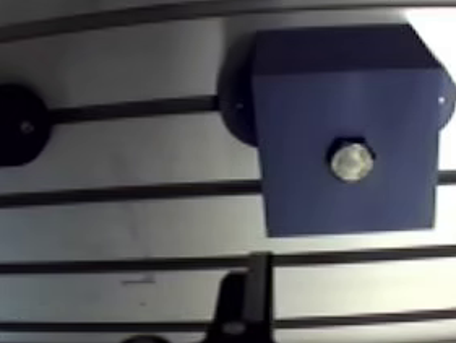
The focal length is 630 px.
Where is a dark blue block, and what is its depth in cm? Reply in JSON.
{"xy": [351, 83], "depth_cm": 23.9}
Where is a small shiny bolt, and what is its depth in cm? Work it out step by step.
Position in the image: (351, 155)
Edges: (330, 162), (374, 162)
Span in pixels = 374 - 330 = 44 px
Physical span: about 1.8 cm
Distance = focal length * physical span / span in pixels = 630 * 1.8 / 44 = 25.8 cm
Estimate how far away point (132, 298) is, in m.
0.383
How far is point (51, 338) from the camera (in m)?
0.406
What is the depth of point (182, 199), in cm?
34.7
